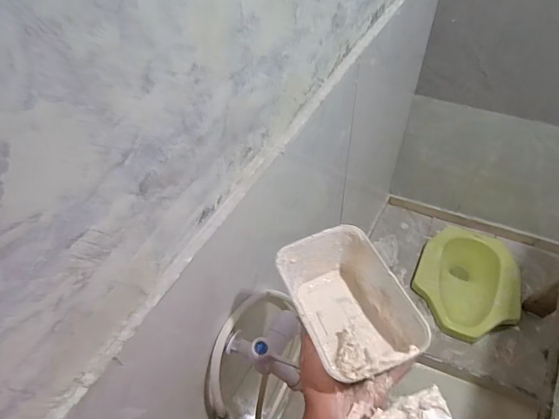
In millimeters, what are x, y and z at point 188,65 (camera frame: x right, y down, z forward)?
(-78, -124, 342)

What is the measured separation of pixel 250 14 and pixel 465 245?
1.398m

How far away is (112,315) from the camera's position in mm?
370

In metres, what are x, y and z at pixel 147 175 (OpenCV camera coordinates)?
(-0.115, -0.029, 0.345)

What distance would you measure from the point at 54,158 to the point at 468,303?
59.84 inches

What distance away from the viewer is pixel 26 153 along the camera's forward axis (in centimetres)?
24.2

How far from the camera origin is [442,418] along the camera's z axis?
371 millimetres

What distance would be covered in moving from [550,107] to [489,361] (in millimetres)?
823

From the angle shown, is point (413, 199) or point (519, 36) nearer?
point (519, 36)

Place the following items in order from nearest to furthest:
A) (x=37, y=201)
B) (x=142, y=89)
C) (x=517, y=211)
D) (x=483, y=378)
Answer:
(x=37, y=201)
(x=142, y=89)
(x=483, y=378)
(x=517, y=211)

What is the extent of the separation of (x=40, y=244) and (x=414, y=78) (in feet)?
4.150

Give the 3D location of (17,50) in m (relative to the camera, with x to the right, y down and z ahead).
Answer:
(-0.144, -0.087, 0.217)

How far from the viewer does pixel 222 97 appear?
1.316 ft

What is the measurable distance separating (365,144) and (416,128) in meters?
0.289

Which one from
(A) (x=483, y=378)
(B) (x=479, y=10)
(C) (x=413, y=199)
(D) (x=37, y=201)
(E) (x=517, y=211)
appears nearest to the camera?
(D) (x=37, y=201)

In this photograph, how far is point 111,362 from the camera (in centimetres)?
37.7

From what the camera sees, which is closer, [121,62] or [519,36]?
[121,62]

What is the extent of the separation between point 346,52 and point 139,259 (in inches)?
19.18

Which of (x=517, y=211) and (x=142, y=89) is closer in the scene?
(x=142, y=89)

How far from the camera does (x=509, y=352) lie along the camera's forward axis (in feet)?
4.309

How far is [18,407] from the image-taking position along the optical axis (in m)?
0.310

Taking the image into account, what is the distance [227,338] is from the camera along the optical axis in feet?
1.926

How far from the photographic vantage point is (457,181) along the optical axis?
156.7 cm
